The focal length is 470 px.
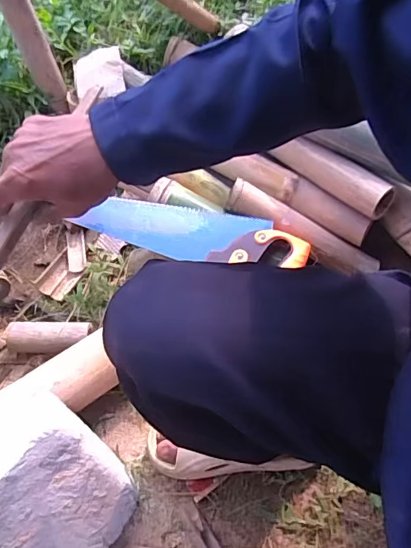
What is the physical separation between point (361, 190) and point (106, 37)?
70.7 centimetres

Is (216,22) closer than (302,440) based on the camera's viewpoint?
No

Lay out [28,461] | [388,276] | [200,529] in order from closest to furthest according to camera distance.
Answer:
[388,276], [28,461], [200,529]

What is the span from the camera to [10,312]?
2.826 ft

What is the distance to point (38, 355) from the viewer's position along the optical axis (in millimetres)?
789

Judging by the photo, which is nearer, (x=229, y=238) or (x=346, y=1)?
(x=346, y=1)

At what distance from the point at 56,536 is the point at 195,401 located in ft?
1.146

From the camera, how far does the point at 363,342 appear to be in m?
0.383

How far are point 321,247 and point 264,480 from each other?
37.7 cm

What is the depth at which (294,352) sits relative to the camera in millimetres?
355

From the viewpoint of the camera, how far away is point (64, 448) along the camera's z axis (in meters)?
0.579

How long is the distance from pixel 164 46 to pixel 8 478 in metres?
0.919

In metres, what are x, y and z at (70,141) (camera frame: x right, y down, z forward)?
(-0.106, -0.105, 0.366)

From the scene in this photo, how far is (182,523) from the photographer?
67.6cm

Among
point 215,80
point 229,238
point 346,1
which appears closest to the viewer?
point 346,1

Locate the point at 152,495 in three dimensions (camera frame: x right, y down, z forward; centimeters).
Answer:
(-7.7, 32.0, 69.1)

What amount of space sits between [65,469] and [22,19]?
29.32 inches

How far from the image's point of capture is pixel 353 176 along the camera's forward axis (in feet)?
2.412

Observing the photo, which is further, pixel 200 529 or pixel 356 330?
pixel 200 529

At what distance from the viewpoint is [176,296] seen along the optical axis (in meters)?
0.355

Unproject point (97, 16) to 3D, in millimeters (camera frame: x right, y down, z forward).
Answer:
(-254, -608, 1079)

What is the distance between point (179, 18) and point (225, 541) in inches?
39.39

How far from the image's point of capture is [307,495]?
2.267ft
